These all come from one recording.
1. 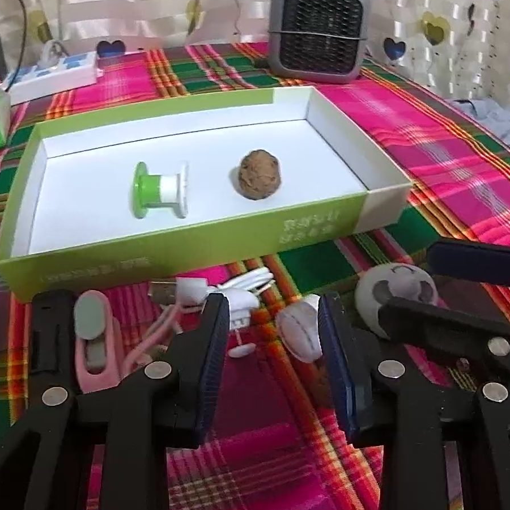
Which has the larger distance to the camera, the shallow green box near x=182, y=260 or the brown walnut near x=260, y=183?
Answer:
The brown walnut.
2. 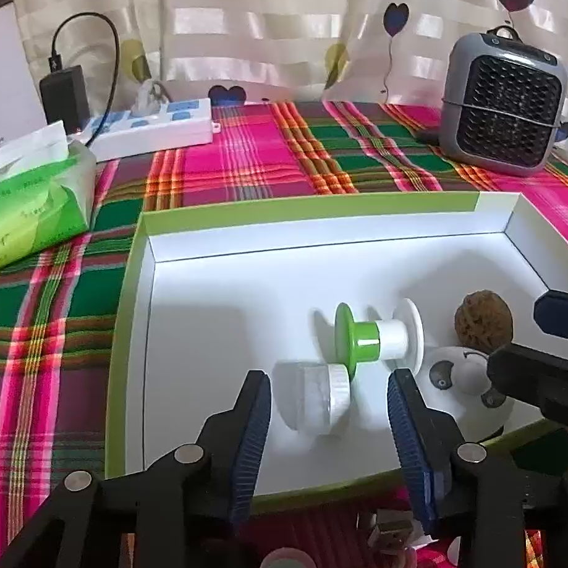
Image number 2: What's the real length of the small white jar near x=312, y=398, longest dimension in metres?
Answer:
0.025 m.
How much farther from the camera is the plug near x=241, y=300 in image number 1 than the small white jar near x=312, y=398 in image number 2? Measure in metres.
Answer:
0.023 m.
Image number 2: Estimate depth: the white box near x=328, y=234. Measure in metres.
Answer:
0.219 m.
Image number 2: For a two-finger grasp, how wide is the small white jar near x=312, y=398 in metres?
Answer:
0.016 m.
